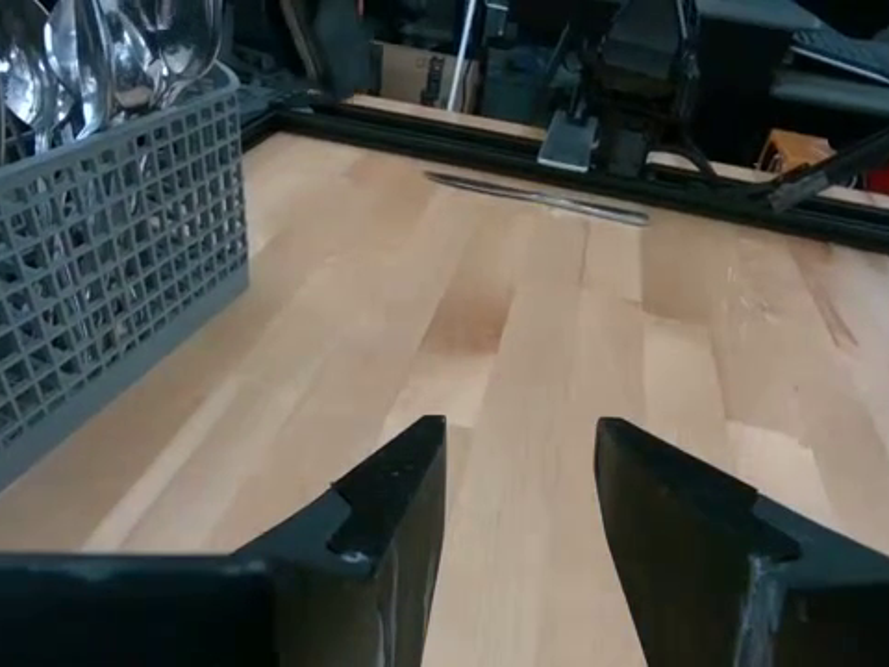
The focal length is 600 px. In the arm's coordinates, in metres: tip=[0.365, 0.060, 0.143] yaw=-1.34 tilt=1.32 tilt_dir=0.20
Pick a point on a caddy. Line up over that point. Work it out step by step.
Caddy: at (36, 295)
Where the gripper would land: below the image
Error right in the image ≈ -0.175 m
Error up in the image ≈ 0.131 m
Image right, in the arm's axes = (cos(yaw), sin(yaw)) = (cos(-1.34), sin(-1.34)) = (0.229, -0.973)
Image up, in the arm's axes = (-sin(yaw), cos(yaw)) = (0.973, 0.229)
Move = error right * image right + error up * image up = -0.175 * (0.229, -0.973) + 0.131 * (0.973, 0.229) = (0.087, 0.200) m
Goal = tip + move = (0.365, 0.060) + (0.087, 0.200) = (0.452, 0.260) m
Distance to move = sqrt(0.087^2 + 0.200^2) = 0.218 m
Lined up already (within 0.02 m)? 0.218 >= 0.02, so no
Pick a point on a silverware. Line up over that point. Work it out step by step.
Silverware: at (71, 54)
Where the gripper would land: below the image
Error right in the image ≈ -0.184 m
Error up in the image ≈ 0.215 m
Image right, in the arm's axes = (cos(yaw), sin(yaw)) = (cos(-1.34), sin(-1.34)) = (0.229, -0.973)
Image up, in the arm's axes = (-sin(yaw), cos(yaw)) = (0.973, 0.229)
Move = error right * image right + error up * image up = -0.184 * (0.229, -0.973) + 0.215 * (0.973, 0.229) = (0.167, 0.228) m
Goal = tip + move = (0.365, 0.060) + (0.167, 0.228) = (0.532, 0.288) m
Distance to move = sqrt(0.167^2 + 0.228^2) = 0.283 m
Lined up already (within 0.02 m)? 0.283 >= 0.02, so no
